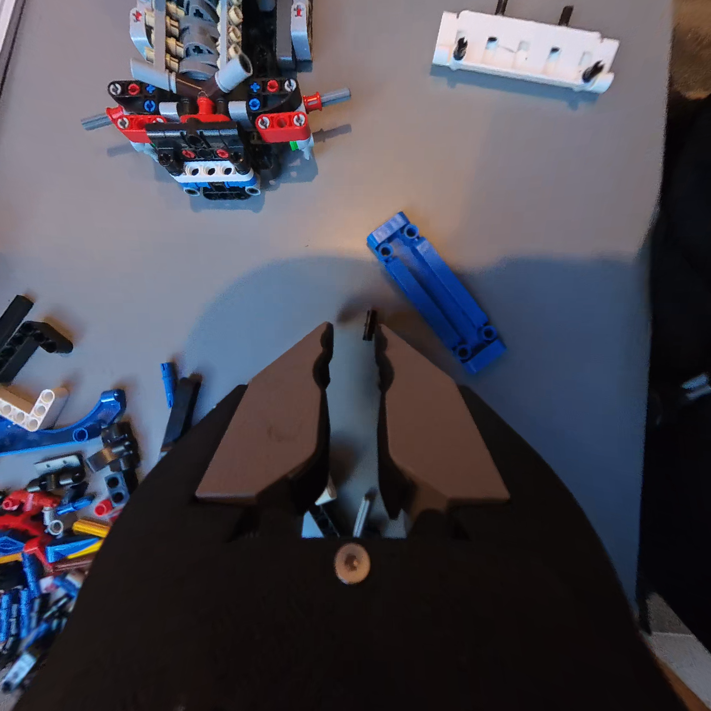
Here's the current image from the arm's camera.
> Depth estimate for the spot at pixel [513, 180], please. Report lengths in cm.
roughly 15.8 cm
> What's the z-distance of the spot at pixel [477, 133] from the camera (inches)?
roughly 6.3 in
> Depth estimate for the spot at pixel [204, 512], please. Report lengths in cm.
roughly 6.1 cm
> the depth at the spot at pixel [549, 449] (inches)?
roughly 6.1 in
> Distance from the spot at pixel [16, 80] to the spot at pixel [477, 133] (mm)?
roughly 255 mm
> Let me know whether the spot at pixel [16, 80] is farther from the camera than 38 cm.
no
